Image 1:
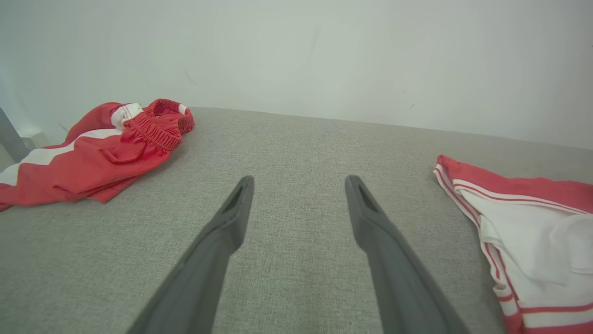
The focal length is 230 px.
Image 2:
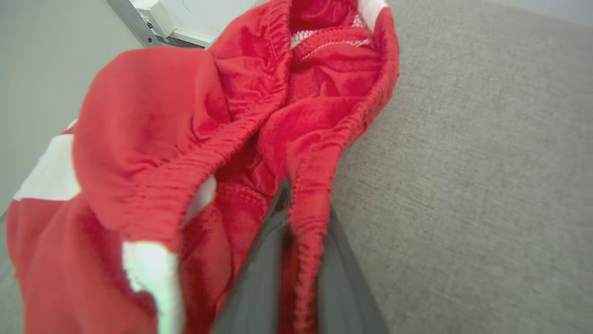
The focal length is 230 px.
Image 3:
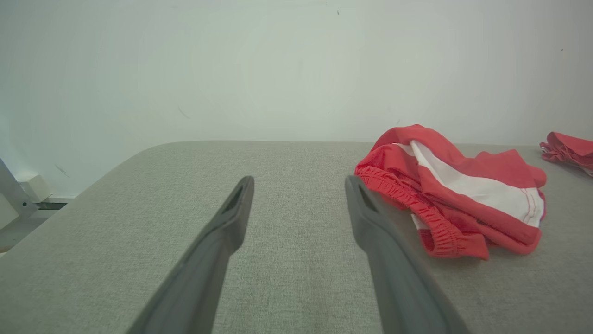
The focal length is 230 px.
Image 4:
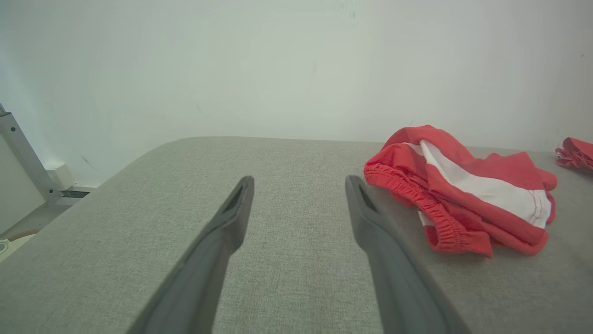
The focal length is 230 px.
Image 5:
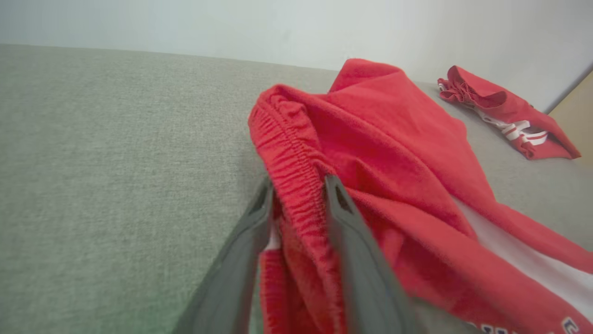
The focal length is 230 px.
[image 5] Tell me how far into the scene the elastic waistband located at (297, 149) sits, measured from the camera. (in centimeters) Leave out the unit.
10.5

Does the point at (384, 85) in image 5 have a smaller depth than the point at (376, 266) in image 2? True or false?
False.

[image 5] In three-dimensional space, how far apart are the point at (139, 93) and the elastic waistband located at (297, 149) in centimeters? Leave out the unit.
15.6

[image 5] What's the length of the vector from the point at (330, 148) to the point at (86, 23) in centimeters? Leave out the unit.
46.3

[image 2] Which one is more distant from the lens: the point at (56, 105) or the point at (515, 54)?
point at (56, 105)

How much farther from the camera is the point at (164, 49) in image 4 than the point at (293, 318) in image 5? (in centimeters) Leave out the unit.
47.0

